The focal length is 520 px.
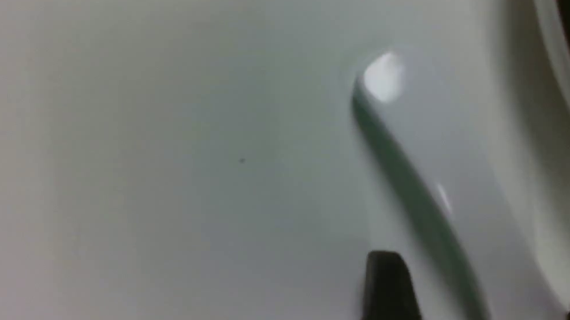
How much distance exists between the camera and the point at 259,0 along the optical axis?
0.107 metres

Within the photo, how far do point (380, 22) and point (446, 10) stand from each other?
0.050 feet

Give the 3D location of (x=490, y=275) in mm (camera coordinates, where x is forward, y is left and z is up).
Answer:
(119, -47, -27)

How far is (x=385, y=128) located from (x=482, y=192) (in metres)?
0.027

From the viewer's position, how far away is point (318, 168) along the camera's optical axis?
0.110m

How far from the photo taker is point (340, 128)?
11.1 centimetres

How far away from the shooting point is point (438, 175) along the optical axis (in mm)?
113

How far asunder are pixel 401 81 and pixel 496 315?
0.194ft

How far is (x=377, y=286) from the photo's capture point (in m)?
0.096

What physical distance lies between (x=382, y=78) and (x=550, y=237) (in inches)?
2.14

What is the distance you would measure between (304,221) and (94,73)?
50mm

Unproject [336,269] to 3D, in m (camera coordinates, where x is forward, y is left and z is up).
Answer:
(0.110, -0.011, -0.023)

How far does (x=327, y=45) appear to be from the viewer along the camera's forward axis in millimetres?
110

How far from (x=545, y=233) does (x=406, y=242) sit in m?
0.034

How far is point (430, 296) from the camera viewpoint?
118mm

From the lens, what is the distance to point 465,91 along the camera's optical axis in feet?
0.375

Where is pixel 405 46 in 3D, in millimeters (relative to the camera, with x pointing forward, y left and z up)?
(112, -26, 24)

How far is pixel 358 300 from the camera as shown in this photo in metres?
0.111
